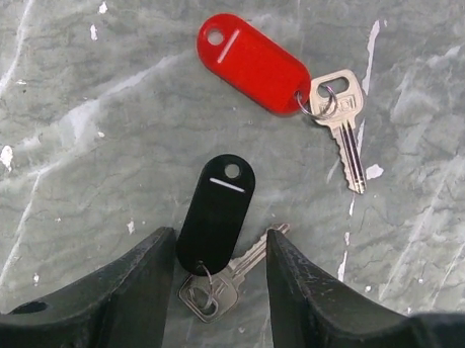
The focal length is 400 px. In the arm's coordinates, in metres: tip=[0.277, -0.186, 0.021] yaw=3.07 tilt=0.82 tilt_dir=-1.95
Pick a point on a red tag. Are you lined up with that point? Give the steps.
Red tag: pixel (235, 52)
Spot straight below the gripper: (235, 237)
Offset right in the picture ≈ 0.000 m
Offset up in the picture ≈ 0.071 m
Picture right, in the arm's axes = (cos(yaw), sin(yaw)) = (cos(3.07), sin(3.07)) = (-0.997, 0.072)
Picture up, in the arm's axes = (-sin(yaw), cos(yaw)) = (-0.072, -0.997)
Move = offset right × picture right + offset up × picture up = 0.000 × (-0.997, 0.072) + 0.071 × (-0.072, -0.997) = (-0.005, -0.071) m
Target = tip + move = (0.277, -0.186) + (-0.005, -0.071) = (0.272, -0.257) m
Length of the move = √((-0.005)² + (-0.071)²) = 0.071 m
Lined up (within 0.02 m)? 0.071 ≥ 0.02, so no
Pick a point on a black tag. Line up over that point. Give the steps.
Black tag: pixel (224, 190)
Spot straight below the gripper: (235, 237)
Offset right in the picture ≈ -0.005 m
Offset up in the picture ≈ 0.019 m
Picture right, in the arm's axes = (cos(yaw), sin(yaw)) = (cos(3.07), sin(3.07)) = (-0.997, 0.072)
Picture up, in the arm's axes = (-sin(yaw), cos(yaw)) = (-0.072, -0.997)
Move = offset right × picture right + offset up × picture up = -0.005 × (-0.997, 0.072) + 0.019 × (-0.072, -0.997) = (0.004, -0.019) m
Target = tip + move = (0.277, -0.186) + (0.004, -0.019) = (0.281, -0.205) m
Length of the move = √(0.004² + (-0.019)²) = 0.019 m
Lined up to begin with (within 0.02 m)? 0.019 < 0.02, so yes
